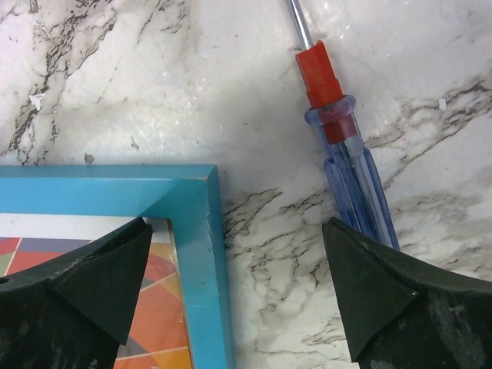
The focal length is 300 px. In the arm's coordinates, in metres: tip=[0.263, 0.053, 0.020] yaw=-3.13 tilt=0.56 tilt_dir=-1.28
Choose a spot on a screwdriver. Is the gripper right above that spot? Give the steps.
Screwdriver: pixel (350, 171)
Going straight down, the gripper lands at: (240, 218)
Error right in the image ≈ 0.051 m
Error up in the image ≈ 0.028 m
Image right, in the arm's axes = (cos(yaw), sin(yaw)) = (cos(-3.13), sin(-3.13)) = (-1.000, -0.012)
Image up, in the arm's axes = (-sin(yaw), cos(yaw)) = (0.012, -1.000)
Move = error right × image right + error up × image up = 0.051 × (-1.000, -0.012) + 0.028 × (0.012, -1.000) = (-0.051, -0.029) m
Target = tip + move = (0.263, 0.053) + (-0.051, -0.029) = (0.212, 0.024) m
Length of the move = √((-0.051)² + (-0.029)²) = 0.059 m
Lined up (within 0.02 m)? 0.059 ≥ 0.02, so no
